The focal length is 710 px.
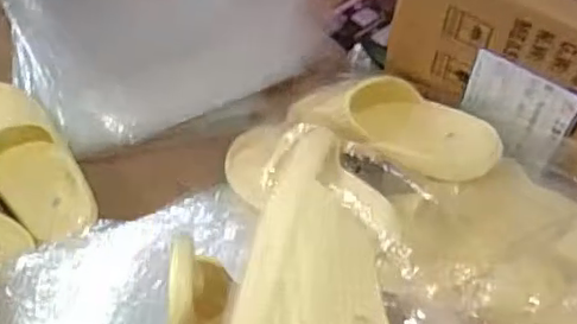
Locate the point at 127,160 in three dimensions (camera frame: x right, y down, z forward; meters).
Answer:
(-0.188, -0.001, 0.821)

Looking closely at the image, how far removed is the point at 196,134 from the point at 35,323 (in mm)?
287

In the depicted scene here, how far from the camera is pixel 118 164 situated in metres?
0.82

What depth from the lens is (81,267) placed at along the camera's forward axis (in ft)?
2.31

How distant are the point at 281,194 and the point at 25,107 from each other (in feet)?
1.98

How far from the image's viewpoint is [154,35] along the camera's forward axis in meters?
0.87

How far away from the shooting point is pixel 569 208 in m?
0.67

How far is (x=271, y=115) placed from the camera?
0.85m

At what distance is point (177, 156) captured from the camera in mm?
837

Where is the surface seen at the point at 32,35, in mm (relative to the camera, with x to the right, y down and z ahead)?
(-321, -159, 880)

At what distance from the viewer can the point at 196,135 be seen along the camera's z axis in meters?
0.84

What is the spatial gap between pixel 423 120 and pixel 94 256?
36.6 centimetres

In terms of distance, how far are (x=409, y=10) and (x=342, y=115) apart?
122mm

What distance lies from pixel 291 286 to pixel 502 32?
0.46m

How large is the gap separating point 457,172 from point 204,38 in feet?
1.13

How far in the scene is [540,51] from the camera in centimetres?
66.7

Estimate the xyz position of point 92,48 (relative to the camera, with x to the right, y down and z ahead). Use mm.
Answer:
(-238, -137, 853)

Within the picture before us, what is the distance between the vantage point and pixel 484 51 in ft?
2.32
